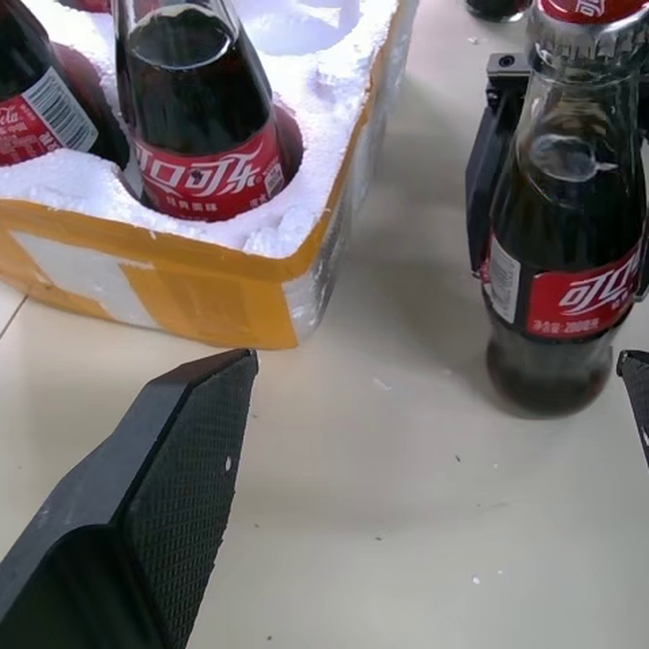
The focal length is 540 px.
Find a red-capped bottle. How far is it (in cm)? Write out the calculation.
Location: (195, 93)
Opposite edges: (126, 120), (269, 87)
Apparent span = √((269 - 126)² + (120 - 87)²) = 147 px
Real span ≈ 4.4 cm
Distance = focal length × real span / apparent span = 540 × 4.4 / 147 = 16.2 cm
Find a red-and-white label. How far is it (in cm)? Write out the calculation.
Location: (192, 188)
Opposite edges: (145, 187), (280, 164)
Apparent span = √((280 - 145)² + (187 - 164)²) = 137 px
Real span ≈ 4.5 cm
Distance = focal length × real span / apparent span = 540 × 4.5 / 137 = 17.7 cm
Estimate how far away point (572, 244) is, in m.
0.160
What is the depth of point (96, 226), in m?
0.169
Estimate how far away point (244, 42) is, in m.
0.156
